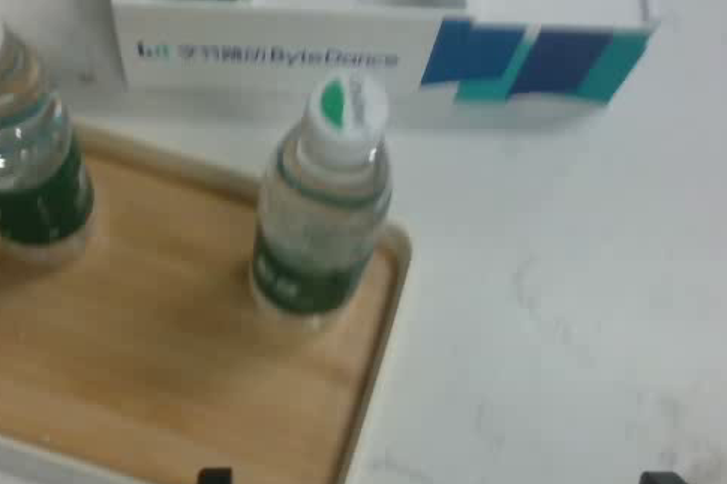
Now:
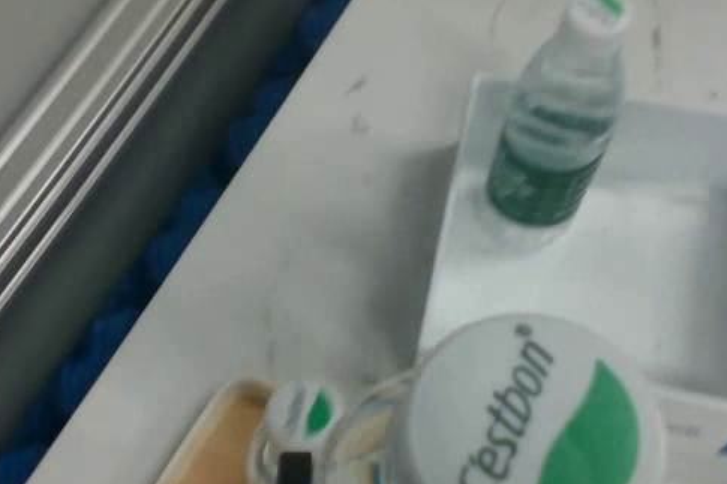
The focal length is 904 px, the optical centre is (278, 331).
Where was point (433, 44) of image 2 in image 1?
out of view
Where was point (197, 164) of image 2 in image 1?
out of view
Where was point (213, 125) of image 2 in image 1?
out of view
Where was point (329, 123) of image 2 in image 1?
out of view
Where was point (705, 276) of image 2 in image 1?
out of view
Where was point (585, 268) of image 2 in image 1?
out of view
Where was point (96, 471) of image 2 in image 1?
out of view
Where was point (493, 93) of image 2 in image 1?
out of view
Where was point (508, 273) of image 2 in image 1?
out of view
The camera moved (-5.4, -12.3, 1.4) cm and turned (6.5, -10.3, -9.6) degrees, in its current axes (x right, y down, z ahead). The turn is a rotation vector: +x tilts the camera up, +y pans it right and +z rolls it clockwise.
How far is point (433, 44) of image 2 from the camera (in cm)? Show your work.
Same point in image 1: out of view, so can't triangulate
Depth ≈ 68.4 cm
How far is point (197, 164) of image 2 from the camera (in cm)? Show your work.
Same point in image 1: out of view, so can't triangulate
Depth ≈ 91.1 cm
